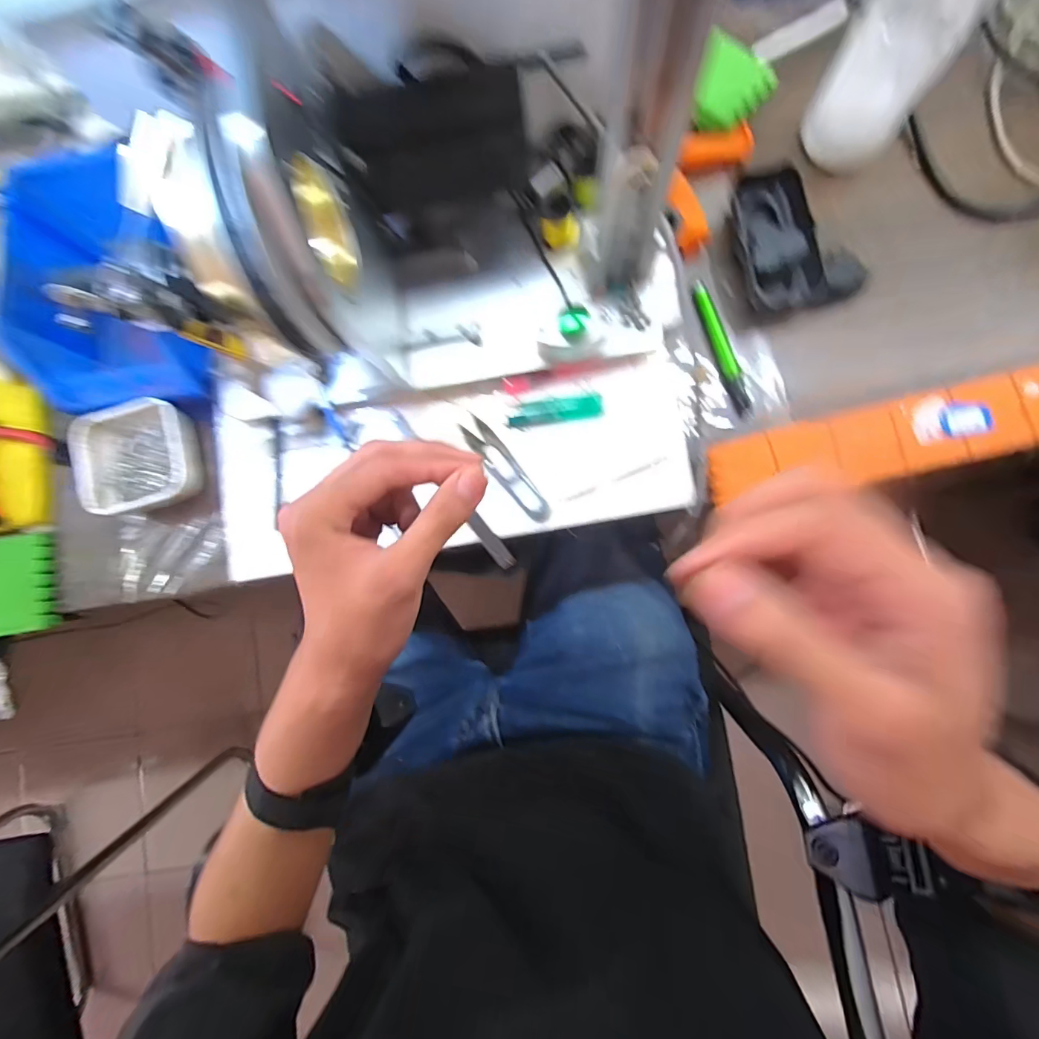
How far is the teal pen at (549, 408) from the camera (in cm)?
37.0
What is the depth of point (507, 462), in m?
0.37
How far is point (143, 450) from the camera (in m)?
0.37
